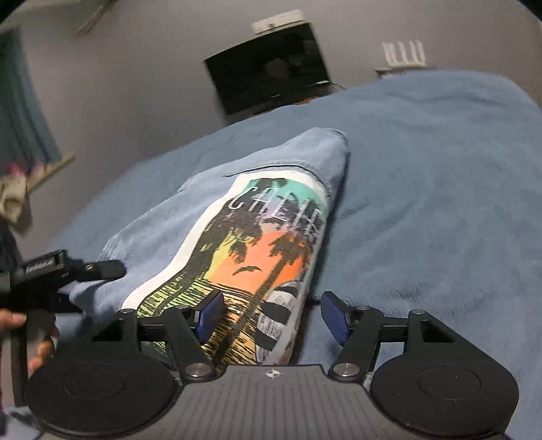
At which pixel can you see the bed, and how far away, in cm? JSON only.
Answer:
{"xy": [423, 170], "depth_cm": 21.8}

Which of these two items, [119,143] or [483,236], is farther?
[119,143]

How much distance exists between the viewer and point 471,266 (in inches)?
5.37

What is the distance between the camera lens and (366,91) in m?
0.498

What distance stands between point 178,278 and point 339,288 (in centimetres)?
11.7

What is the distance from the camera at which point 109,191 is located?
672 millimetres

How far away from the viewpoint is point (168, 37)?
53.49 inches

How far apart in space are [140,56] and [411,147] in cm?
221.9

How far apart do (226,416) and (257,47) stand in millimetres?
1714

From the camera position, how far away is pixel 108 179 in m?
1.884

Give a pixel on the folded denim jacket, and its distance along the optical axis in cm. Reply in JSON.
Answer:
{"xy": [237, 210], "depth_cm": 20.6}

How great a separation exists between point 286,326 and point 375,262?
0.265ft

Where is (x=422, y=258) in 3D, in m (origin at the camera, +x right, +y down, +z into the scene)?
(0.106, 0.015, 0.159)

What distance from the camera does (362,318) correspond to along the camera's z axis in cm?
8.7

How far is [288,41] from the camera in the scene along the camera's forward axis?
1.202 meters

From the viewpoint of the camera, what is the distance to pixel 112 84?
1.639m

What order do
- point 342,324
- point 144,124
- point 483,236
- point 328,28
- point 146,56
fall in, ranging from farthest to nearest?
point 144,124
point 146,56
point 328,28
point 483,236
point 342,324

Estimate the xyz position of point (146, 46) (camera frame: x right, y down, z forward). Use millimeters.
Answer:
(-1020, -1526, 1405)

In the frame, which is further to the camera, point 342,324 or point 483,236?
point 483,236
